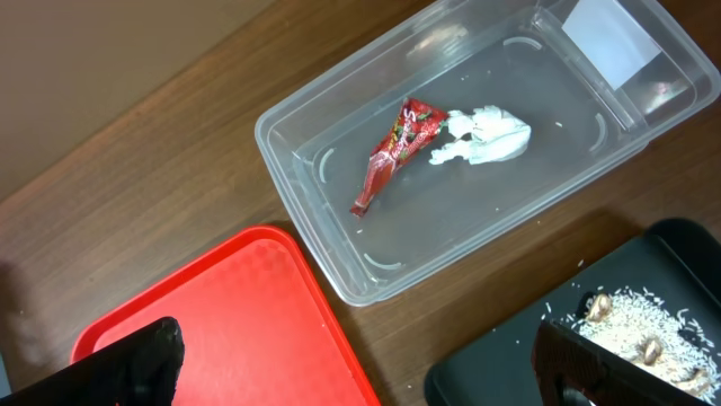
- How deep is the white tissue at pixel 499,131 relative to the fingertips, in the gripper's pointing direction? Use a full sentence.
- In the gripper's forward direction, the gap from the tips to the white tissue at pixel 499,131 measures 0.271 m.
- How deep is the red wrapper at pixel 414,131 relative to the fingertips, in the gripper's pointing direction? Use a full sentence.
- In the gripper's forward direction, the gap from the tips to the red wrapper measures 0.297 m.
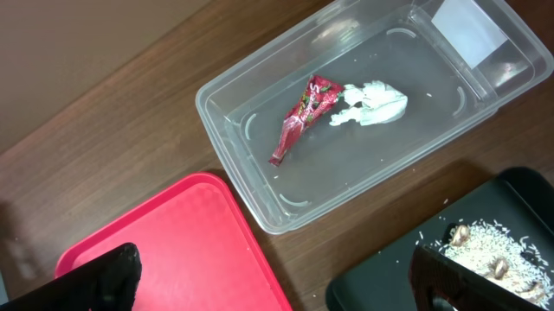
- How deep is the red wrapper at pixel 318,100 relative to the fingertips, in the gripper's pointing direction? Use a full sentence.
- In the gripper's forward direction, the gap from the tips to the red wrapper measures 0.296 m.
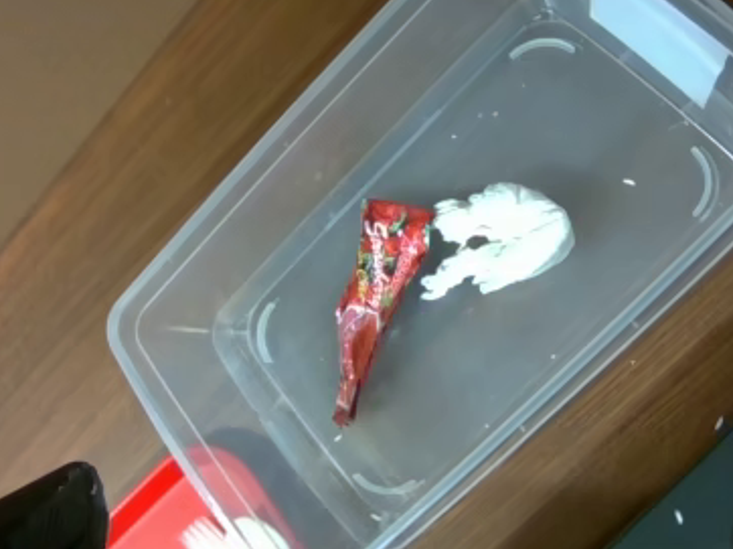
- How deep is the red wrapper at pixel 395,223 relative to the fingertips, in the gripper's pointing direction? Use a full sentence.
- In the gripper's forward direction, the gap from the tips to the red wrapper measures 0.288 m.
